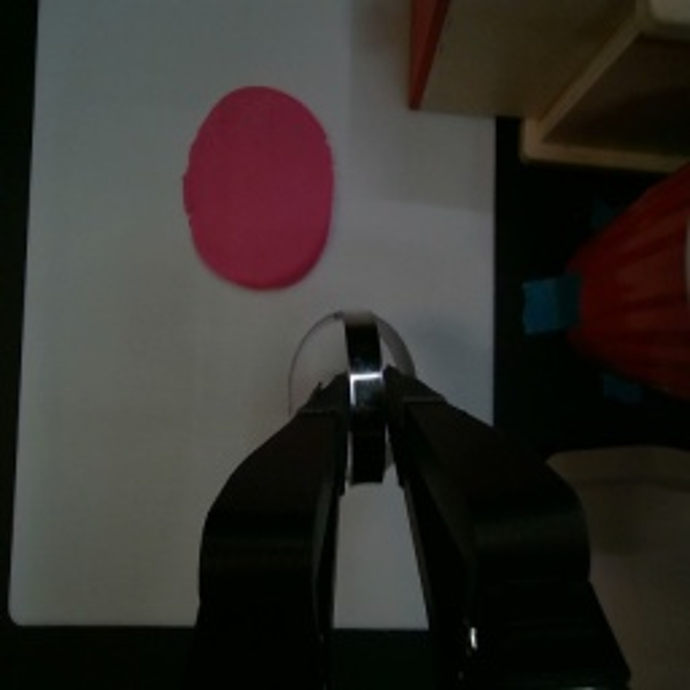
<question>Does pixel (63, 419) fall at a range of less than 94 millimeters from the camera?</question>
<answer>no</answer>
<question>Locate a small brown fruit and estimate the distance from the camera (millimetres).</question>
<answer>not in frame</answer>
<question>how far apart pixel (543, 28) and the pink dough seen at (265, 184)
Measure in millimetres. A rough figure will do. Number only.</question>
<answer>149</answer>
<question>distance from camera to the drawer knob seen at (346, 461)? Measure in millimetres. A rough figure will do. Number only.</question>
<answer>not visible</answer>
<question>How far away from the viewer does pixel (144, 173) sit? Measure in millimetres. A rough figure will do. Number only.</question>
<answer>241</answer>
